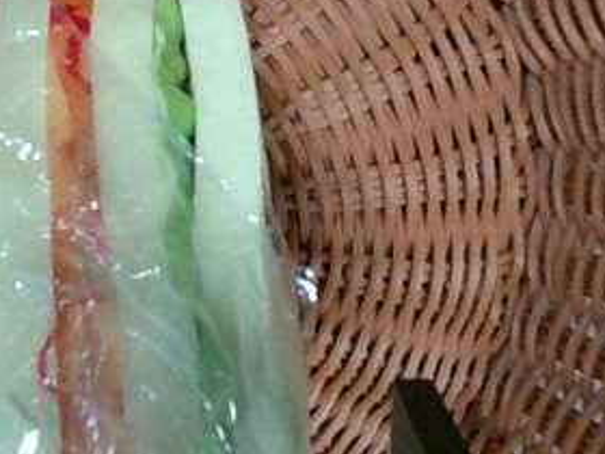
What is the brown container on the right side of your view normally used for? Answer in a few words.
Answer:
Holding or carrying things
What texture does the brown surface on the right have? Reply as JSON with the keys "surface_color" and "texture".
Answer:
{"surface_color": "brown", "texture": "woven"}
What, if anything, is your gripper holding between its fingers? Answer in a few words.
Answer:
Nothing that can be seen
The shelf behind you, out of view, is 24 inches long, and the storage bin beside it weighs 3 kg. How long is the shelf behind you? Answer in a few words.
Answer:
24 inches
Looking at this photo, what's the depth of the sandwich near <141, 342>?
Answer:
That's 13.1cm.
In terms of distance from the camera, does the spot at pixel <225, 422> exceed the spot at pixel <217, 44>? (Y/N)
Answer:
N.
